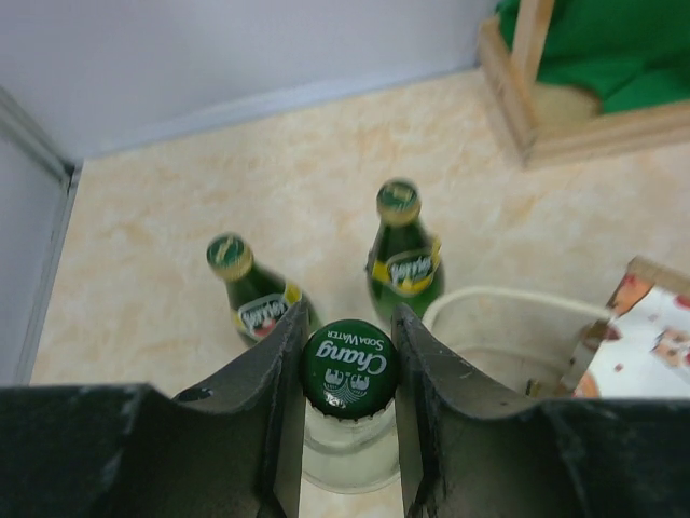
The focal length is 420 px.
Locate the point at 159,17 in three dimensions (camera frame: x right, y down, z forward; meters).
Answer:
(-0.237, -0.299, 0.515)

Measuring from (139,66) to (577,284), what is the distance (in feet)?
1.97

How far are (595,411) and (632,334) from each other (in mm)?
276

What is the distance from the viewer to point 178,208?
545 mm

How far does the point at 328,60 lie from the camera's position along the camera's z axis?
0.60 m

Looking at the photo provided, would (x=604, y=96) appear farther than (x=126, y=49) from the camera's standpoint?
No

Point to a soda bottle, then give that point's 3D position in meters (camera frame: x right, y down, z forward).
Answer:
(346, 366), at (-0.001, 0.023, 0.091)

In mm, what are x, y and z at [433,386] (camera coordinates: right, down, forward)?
(15, 23, 78)

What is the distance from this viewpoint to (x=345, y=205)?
505 mm

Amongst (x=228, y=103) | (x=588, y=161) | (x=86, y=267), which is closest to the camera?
(x=588, y=161)

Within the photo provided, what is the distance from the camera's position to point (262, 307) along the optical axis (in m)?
0.30

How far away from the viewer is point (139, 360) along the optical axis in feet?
1.45

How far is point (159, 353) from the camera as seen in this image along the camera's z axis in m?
0.44

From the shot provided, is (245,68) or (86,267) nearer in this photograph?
(86,267)

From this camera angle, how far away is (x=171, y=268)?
0.50 meters

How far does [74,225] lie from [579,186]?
2.082ft

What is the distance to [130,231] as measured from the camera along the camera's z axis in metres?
0.54

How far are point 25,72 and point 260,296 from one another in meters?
0.51
